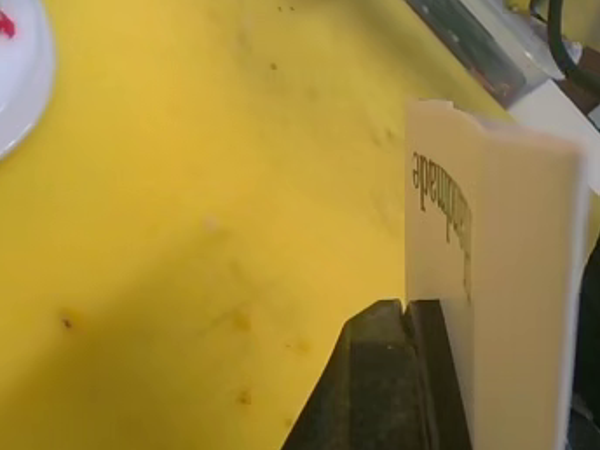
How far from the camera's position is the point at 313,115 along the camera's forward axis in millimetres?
251

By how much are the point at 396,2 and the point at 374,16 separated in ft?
0.160

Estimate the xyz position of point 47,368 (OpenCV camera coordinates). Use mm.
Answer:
(-47, 27, 132)

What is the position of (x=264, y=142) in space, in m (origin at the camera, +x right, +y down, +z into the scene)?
(-0.011, -0.026, 0.222)

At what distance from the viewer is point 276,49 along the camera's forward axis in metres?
0.263

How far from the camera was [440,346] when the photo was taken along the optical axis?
0.232 ft

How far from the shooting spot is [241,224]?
19.2 centimetres

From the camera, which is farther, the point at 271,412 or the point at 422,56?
the point at 422,56

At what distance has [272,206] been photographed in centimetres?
20.5

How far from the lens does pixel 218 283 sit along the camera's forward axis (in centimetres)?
17.3

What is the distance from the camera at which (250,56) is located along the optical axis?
0.248 metres

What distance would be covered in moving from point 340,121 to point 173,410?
0.482ft

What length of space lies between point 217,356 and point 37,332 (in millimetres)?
40

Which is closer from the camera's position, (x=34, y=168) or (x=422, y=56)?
(x=34, y=168)

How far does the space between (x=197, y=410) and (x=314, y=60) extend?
16.9 centimetres

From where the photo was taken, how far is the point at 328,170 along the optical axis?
0.774 ft

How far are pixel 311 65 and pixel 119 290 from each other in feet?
0.489

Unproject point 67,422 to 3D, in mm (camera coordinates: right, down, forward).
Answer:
(-42, 36, 127)

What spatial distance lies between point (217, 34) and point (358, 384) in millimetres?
195

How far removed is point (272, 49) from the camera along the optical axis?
261 mm
